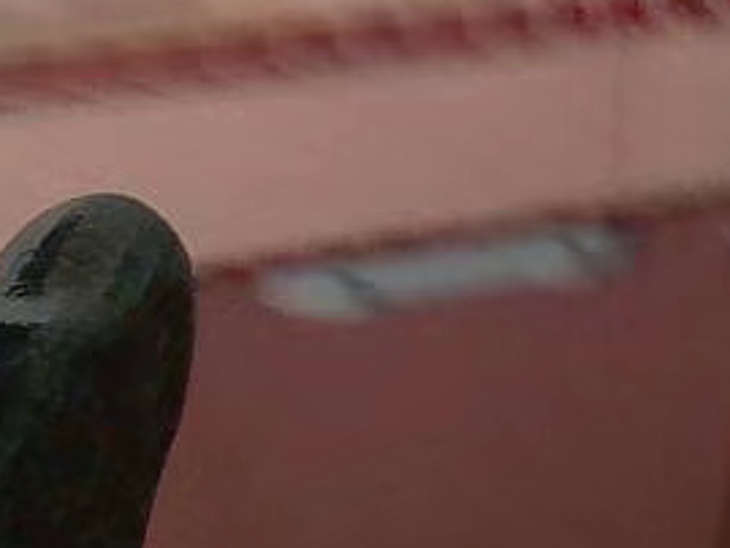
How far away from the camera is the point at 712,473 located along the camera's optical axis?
1.735ft

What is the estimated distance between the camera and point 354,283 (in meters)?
0.41

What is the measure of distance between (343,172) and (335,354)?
4.11 inches

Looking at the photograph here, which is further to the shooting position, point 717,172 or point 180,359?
point 717,172

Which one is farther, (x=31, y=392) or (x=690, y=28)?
(x=690, y=28)

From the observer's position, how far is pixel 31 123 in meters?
0.33

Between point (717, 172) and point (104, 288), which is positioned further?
point (717, 172)

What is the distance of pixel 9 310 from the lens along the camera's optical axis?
80mm

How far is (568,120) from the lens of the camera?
0.35m

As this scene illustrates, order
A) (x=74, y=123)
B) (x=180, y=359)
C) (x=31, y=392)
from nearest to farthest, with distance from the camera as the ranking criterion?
(x=31, y=392)
(x=180, y=359)
(x=74, y=123)

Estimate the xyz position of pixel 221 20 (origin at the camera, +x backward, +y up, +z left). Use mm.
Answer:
(-331, 76, 42)

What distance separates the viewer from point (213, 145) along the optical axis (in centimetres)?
34.2

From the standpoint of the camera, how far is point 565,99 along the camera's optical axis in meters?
0.35

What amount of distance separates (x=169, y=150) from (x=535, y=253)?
14.8 cm

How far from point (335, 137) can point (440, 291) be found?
10.0 cm

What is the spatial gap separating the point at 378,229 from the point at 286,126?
2.09 inches

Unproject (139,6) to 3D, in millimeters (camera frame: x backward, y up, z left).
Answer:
(-338, 81, 68)

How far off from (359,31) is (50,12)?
0.09 meters

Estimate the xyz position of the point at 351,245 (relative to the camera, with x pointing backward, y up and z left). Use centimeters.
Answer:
(-38.4, 1.0, 0.4)

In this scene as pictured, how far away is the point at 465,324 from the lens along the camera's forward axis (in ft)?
1.44

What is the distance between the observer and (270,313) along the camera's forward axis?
0.42m

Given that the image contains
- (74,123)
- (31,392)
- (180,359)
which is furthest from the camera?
(74,123)

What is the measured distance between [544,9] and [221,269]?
145 mm
